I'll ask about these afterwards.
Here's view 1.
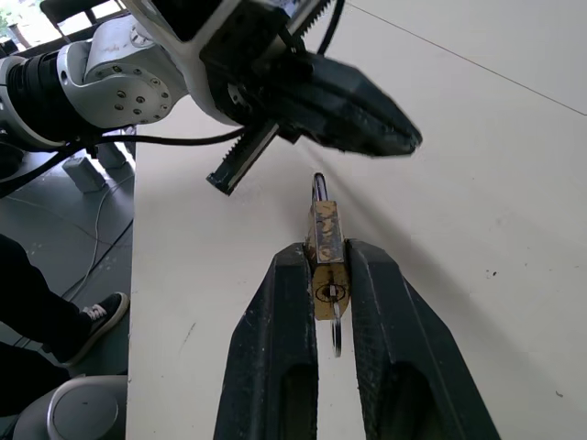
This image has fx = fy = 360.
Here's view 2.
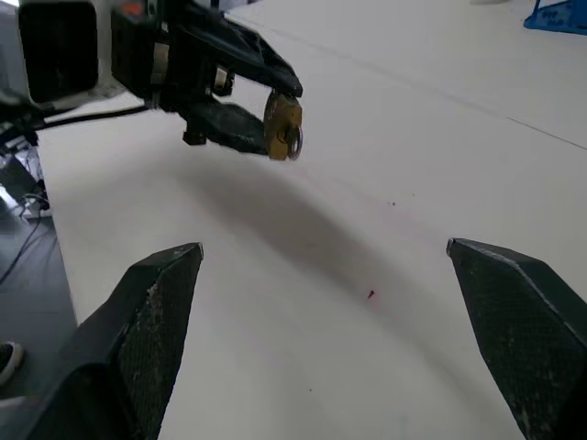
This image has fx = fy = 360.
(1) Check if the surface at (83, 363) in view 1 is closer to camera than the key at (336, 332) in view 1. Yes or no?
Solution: no
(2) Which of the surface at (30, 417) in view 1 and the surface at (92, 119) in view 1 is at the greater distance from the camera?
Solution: the surface at (30, 417) in view 1
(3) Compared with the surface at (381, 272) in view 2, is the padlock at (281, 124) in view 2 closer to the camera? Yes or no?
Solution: yes
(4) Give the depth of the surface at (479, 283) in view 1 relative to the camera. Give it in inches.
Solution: approximately 8.2 inches
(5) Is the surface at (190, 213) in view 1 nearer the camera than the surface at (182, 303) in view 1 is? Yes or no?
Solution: no
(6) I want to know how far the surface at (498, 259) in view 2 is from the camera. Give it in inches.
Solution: approximately 3.1 inches
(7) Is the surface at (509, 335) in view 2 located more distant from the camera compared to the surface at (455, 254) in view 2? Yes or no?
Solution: no
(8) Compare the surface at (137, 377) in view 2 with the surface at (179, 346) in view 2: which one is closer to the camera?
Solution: the surface at (137, 377) in view 2
